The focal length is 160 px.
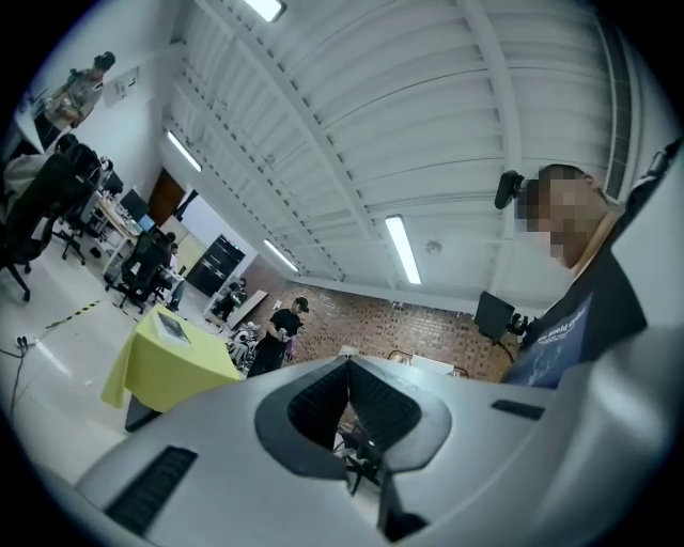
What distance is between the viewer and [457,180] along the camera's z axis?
1300mm

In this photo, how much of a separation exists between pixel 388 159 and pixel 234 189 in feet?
12.09

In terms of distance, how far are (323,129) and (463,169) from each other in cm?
154.5

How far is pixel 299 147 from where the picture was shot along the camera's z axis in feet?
5.79

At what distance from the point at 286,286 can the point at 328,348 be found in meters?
2.97

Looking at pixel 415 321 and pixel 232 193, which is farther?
pixel 232 193

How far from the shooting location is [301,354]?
3.29 meters

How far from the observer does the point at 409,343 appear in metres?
2.42

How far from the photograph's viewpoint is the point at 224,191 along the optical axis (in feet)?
10.62

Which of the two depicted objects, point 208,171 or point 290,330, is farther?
point 208,171

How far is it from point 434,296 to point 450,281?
0.39 metres

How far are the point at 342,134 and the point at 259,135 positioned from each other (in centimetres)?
136.8

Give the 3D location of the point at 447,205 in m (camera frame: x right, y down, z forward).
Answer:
(1.153, -0.793, 1.575)

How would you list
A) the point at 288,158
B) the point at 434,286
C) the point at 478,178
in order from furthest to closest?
the point at 434,286 → the point at 288,158 → the point at 478,178

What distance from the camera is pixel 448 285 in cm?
260.8

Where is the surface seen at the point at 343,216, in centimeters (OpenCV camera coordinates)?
(-2.9, -95.5, 251.8)

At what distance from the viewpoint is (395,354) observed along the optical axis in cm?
206.5

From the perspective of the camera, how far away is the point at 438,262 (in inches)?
91.30

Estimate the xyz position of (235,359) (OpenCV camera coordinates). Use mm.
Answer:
(-2007, 1543, 2433)

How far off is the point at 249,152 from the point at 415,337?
13.630ft

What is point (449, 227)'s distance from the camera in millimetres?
1769

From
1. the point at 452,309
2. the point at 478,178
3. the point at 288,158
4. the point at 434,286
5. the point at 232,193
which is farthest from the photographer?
the point at 232,193

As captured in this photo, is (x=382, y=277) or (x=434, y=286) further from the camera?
(x=382, y=277)
